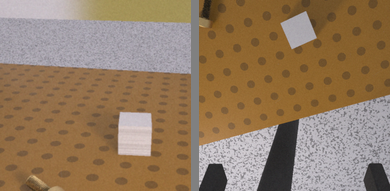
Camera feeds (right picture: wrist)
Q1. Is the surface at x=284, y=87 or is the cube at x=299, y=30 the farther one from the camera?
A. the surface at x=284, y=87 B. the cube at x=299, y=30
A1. A

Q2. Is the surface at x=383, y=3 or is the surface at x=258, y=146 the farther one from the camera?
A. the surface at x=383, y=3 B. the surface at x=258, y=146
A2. B

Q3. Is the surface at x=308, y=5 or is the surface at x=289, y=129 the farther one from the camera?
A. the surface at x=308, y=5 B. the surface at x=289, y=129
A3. B

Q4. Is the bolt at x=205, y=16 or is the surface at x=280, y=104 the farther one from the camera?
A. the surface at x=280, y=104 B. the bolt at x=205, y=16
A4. A

